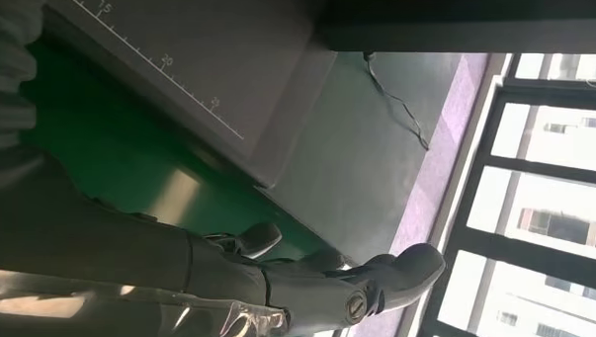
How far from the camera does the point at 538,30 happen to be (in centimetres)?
26.8

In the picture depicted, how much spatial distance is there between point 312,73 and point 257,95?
71 mm

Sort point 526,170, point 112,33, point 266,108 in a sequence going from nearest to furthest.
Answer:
point 112,33
point 266,108
point 526,170

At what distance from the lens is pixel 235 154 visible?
1.116ft

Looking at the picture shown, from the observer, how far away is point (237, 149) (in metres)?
0.341

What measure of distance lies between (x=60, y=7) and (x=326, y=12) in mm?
227

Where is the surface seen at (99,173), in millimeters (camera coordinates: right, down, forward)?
(-151, 3, 335)

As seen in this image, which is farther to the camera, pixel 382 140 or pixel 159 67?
pixel 382 140

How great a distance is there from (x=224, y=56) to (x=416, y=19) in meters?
0.150

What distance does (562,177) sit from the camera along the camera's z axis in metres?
2.697

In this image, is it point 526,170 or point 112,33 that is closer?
point 112,33

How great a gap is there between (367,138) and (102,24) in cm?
36.6

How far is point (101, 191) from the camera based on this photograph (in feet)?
1.116

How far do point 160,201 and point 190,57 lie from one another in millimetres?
142

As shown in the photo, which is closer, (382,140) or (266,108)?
(266,108)

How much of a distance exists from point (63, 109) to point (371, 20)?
244 millimetres

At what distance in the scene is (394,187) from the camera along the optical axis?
62.9cm

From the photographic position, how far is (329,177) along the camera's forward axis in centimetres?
50.0

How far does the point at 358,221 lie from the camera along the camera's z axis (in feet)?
1.862

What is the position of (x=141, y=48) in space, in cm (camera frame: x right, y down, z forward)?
(-9.6, -7.4, 26.7)

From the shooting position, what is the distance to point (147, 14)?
0.265 metres

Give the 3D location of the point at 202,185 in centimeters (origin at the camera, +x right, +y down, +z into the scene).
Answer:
(-8.9, 1.5, 40.8)

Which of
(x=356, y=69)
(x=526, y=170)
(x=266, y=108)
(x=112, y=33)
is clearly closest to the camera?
(x=112, y=33)
